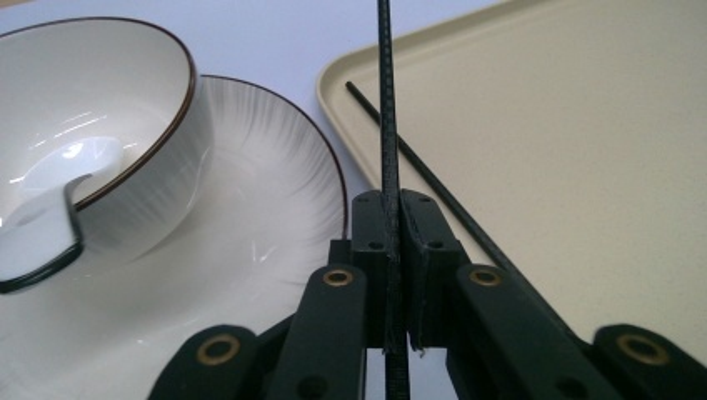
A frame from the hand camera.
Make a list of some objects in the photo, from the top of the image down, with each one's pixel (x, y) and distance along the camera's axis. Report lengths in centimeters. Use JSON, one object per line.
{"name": "white bowl", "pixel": [134, 82], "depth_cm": 16.5}
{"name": "beige tray", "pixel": [574, 132], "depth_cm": 20.4}
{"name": "white plate", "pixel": [270, 205], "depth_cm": 17.8}
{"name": "white spoon", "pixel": [42, 235], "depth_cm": 8.1}

